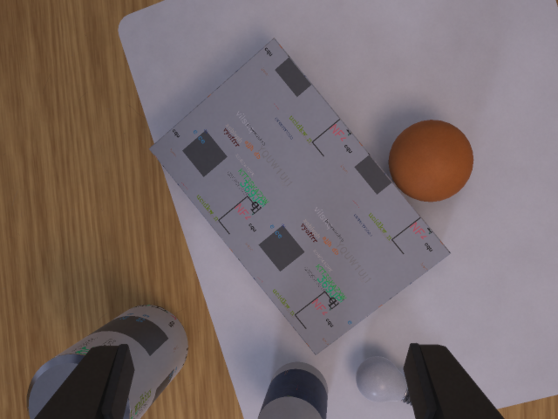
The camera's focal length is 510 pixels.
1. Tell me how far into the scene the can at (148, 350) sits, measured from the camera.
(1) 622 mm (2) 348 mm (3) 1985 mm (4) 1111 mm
(2)
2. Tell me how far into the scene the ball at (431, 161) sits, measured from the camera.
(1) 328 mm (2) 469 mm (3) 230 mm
(1)
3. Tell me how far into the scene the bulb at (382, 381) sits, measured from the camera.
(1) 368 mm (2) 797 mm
(1)
